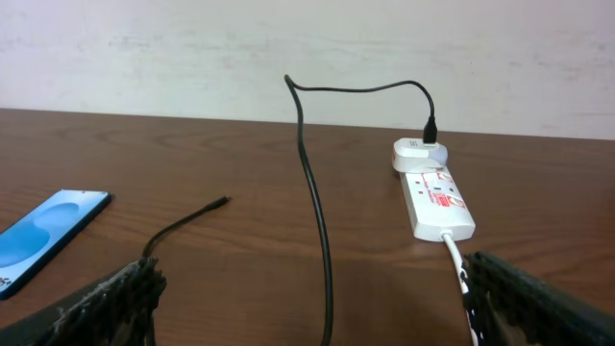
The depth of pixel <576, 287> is 29 centimeters.
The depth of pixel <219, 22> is 54 centimeters.
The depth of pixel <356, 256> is 32 centimeters.
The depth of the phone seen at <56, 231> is 34 centimeters.
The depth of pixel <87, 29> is 57 centimeters.
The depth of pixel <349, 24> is 52 centimeters.
